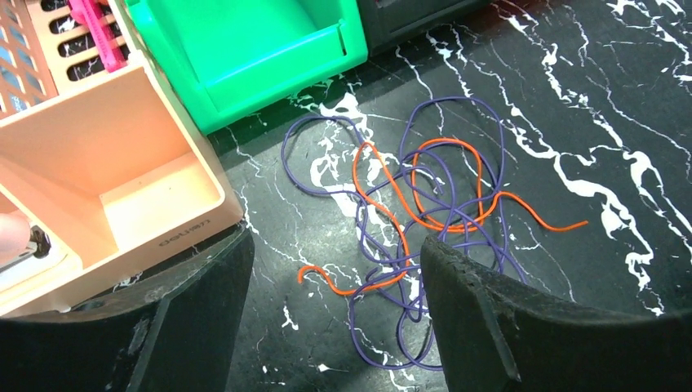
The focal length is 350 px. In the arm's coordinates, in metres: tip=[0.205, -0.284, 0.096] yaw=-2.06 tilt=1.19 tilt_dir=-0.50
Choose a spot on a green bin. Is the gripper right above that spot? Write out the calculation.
Green bin: pixel (243, 51)
Going straight down, the gripper lands at: (333, 265)
Gap right in the image ≈ -0.069 m
Gap up in the image ≈ 0.160 m
Image right, in the arm's axes = (cos(yaw), sin(yaw)) = (cos(-2.06), sin(-2.06)) = (-0.470, -0.883)
Image up, in the arm's axes = (-sin(yaw), cos(yaw)) = (0.883, -0.470)
Move = gap right × image right + gap up × image up = -0.069 × (-0.470, -0.883) + 0.160 × (0.883, -0.470) = (0.174, -0.014) m
New position = tip + move = (0.205, -0.284) + (0.174, -0.014) = (0.379, -0.298) m
Distance to move = √(0.174² + (-0.014)²) = 0.175 m
Lined up (within 0.02 m)? 0.175 ≥ 0.02, so no
